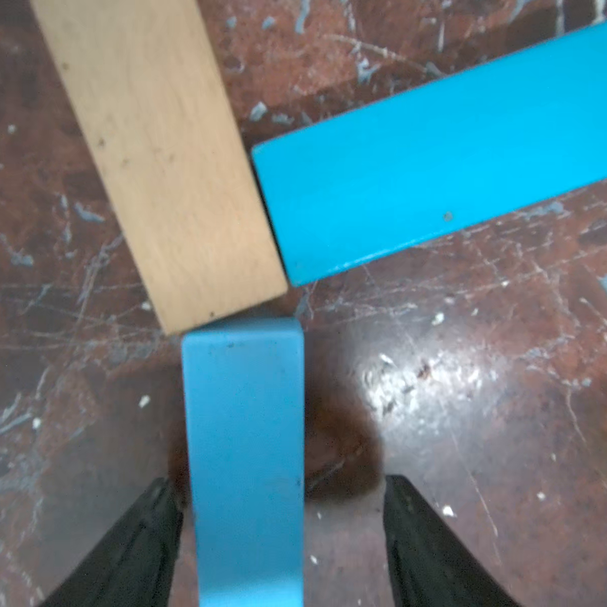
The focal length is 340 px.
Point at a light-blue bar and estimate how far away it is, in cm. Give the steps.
Location: (244, 462)
Opposite edges: (188, 462), (304, 462)
Apparent size = 304 - 188 = 116 px
Real size ≈ 2.9 cm
Depth = focal length · real size / apparent size = 340 · 2.9 / 116 = 8.5 cm
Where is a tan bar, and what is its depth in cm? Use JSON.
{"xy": [157, 159], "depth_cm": 7.0}
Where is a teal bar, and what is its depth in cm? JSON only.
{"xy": [462, 147], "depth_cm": 7.2}
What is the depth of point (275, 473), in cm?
8.6
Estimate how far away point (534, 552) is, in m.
0.11
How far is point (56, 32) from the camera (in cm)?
6.5
